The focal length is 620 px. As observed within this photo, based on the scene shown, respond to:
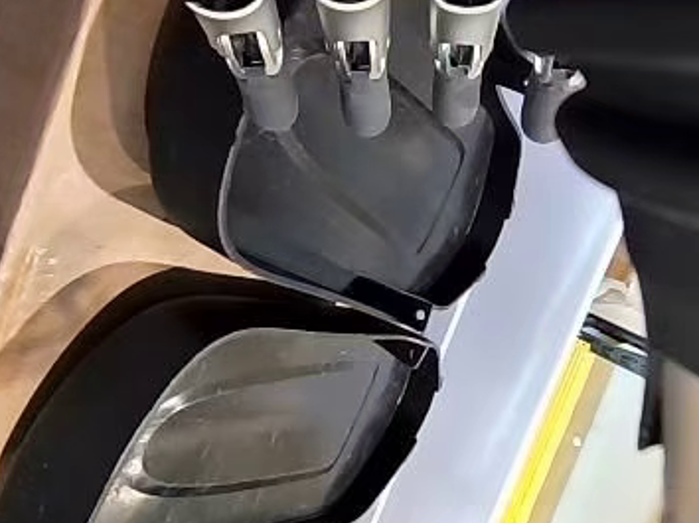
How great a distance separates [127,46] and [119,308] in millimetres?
100

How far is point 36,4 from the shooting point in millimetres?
197

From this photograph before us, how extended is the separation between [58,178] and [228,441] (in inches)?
6.91

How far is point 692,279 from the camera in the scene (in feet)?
0.19

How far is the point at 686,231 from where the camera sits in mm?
55

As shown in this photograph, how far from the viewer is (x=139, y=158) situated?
22.7 centimetres

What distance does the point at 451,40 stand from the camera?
15.0cm

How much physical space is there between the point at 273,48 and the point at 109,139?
0.305 feet

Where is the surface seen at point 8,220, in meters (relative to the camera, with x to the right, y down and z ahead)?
(-0.107, -0.013, 0.206)

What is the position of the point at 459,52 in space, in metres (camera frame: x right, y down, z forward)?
(0.028, -0.053, 0.154)

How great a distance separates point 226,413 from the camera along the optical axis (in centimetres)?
32.0

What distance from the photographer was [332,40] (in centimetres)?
15.4

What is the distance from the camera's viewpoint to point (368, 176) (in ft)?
1.08

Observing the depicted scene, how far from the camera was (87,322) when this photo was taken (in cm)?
24.1

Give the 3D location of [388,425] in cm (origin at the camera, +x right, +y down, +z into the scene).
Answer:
(2.8, 11.8, 44.6)

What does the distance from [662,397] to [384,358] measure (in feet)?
1.15
